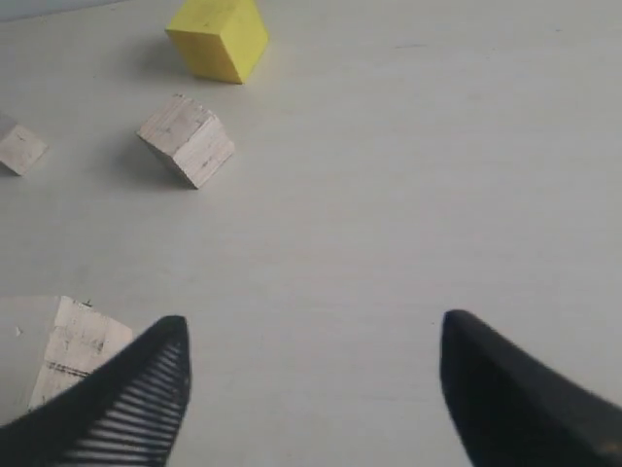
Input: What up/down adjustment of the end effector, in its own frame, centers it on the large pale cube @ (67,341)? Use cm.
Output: Shift 9.9 centimeters down.
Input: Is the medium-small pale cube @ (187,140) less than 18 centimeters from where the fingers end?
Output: No.
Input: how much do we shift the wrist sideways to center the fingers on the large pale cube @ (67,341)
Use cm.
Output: Estimate: 14.5 centimeters to the left.
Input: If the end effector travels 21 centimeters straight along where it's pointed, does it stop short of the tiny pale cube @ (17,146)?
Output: Yes.
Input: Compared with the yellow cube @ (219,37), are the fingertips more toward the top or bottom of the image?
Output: The fingertips are closer to the bottom edge than the yellow cube @ (219,37).
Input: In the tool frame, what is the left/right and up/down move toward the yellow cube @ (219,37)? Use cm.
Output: You'd move 7.5 centimeters to the left and 7.2 centimeters up.
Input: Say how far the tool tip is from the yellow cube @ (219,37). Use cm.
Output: Distance is 35.6 centimeters.
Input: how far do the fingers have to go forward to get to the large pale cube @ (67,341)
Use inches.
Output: Around 5.8 inches forward.
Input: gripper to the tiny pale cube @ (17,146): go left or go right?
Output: Left, judging by the image.
